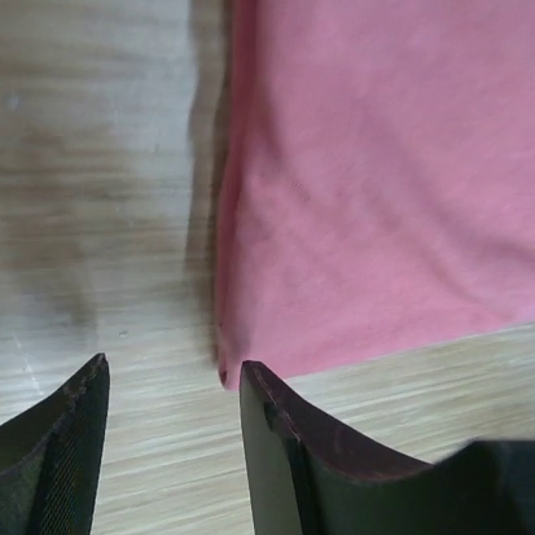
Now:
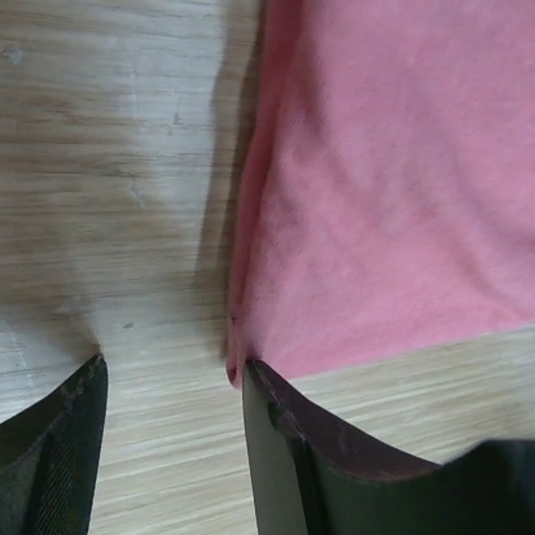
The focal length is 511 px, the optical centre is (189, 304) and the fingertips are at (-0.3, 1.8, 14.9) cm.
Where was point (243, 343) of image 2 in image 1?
[231, 348]
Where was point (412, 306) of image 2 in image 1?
[391, 310]
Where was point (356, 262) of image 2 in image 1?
[330, 270]
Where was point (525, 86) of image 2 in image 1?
[478, 107]
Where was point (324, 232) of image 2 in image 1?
[295, 245]
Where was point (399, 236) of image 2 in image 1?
[368, 246]
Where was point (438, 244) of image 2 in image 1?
[407, 252]
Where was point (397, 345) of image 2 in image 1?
[379, 347]
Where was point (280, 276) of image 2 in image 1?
[257, 286]
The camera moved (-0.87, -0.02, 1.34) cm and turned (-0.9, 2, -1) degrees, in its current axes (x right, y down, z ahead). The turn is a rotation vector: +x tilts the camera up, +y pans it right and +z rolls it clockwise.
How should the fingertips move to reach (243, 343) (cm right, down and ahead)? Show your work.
In image 1: (231, 348)
Lens distortion: small
Corrected for the turn = (231, 348) rotated by (0.9, -2, 1) degrees = (212, 340)
Parallax in x = 212 - 243 = -31 px
Pixels from centre = 212 - 189 = 23 px
Depth = (focal length * move right - pixels from centre * move ahead) / parallax = (511 * (-0.87) - 23 * 1.34) / (-31) = (-444.57 - 30.82) / (-31) = -475.39 / (-31) = 15.3 cm
Right of the camera = (x - centre x) * depth / focal length = (243 - 189) * 15.3 / 511 = 1.6 cm
Down from the camera = (y - centre y) * depth / focal length = (343 - 304) * 15.3 / 511 = 1.2 cm
Offset = (right, down, depth) - fingertips = (1.6, 1.2, 15.3) - (-0.3, 1.8, 14.9) = (1.9, -0.6, 0.4) cm
Would closing now pinch that exact spot? maybe
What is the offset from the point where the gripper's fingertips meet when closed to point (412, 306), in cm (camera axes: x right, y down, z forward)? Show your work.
In image 1: (391, 310)
Lens distortion: small
Corrected for the turn = (391, 310) rotated by (0.9, -2, 1) degrees = (371, 305)
Parallax in x = 371 - 412 = -41 px
Pixels from centre = 371 - 189 = 182 px
Depth = (focal length * move right - pixels from centre * move ahead) / parallax = (511 * (-0.87) - 182 * 1.34) / (-41) = (-444.57 - 243.88) / (-41) = -688.45 / (-41) = 16.8 cm
Right of the camera = (x - centre x) * depth / focal length = (412 - 189) * 16.8 / 511 = 7.3 cm
Down from the camera = (y - centre y) * depth / focal length = (306 - 304) * 16.8 / 511 = 0.1 cm
Offset = (right, down, depth) - fingertips = (7.3, 0.1, 16.8) - (-0.3, 1.8, 14.9) = (7.6, -1.7, 1.9) cm
Would closing now pinch that exact spot? no
